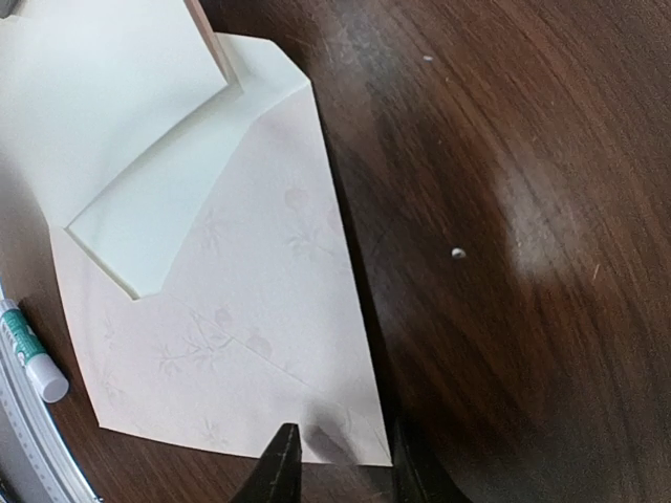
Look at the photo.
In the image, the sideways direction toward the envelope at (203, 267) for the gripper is left.
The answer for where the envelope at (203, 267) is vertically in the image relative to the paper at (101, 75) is down.
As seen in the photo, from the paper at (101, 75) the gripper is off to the right.
